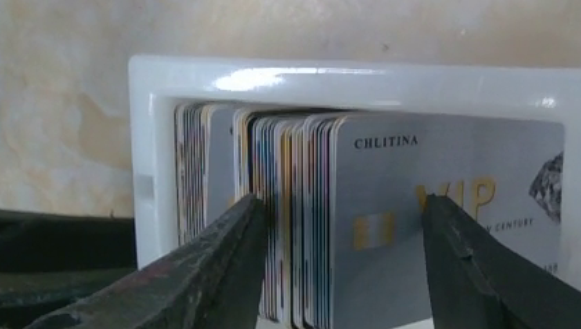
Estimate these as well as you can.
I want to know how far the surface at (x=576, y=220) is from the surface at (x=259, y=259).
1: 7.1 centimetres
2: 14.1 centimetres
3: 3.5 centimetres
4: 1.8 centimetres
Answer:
1: 7.1 centimetres
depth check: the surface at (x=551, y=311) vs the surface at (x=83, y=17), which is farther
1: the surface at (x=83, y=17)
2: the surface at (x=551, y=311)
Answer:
1: the surface at (x=83, y=17)
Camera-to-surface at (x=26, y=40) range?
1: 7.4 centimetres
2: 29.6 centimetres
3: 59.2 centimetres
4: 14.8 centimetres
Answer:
2: 29.6 centimetres
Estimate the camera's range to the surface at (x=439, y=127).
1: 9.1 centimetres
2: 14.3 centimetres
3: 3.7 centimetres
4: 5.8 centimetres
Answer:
2: 14.3 centimetres
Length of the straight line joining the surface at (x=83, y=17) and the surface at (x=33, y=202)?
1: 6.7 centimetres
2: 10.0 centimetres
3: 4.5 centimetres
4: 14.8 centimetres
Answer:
2: 10.0 centimetres
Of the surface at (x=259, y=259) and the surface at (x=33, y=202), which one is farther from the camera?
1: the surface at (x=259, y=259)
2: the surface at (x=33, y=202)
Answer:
2: the surface at (x=33, y=202)
